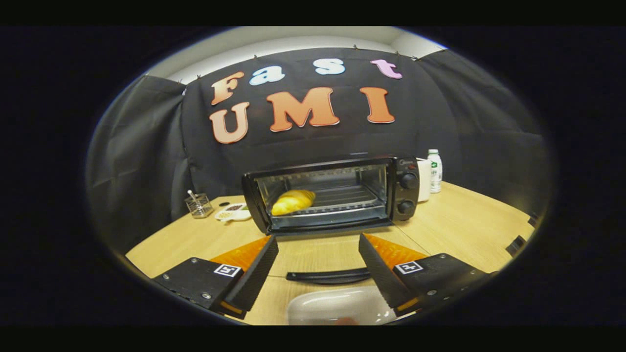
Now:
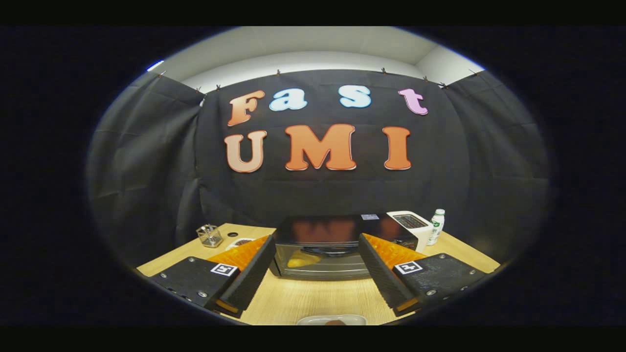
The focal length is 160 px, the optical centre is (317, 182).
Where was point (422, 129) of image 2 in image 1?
[399, 89]
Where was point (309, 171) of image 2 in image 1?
[294, 130]
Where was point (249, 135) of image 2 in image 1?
[233, 108]
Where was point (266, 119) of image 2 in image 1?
[247, 92]
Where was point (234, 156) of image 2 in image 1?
[220, 129]
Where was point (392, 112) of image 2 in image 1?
[367, 76]
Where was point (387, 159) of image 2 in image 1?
[369, 114]
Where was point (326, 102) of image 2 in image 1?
[302, 73]
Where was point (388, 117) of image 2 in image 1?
[363, 80]
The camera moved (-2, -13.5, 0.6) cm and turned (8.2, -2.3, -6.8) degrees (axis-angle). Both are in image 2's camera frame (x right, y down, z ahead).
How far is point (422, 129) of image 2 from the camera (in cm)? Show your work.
Match in image 1: (399, 89)
Lens distortion: too large to triangulate
Depth by eye ≈ 76.5 cm
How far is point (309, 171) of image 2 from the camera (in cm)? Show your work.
Match in image 1: (294, 130)
Lens distortion: too large to triangulate
Depth by eye ≈ 87.1 cm
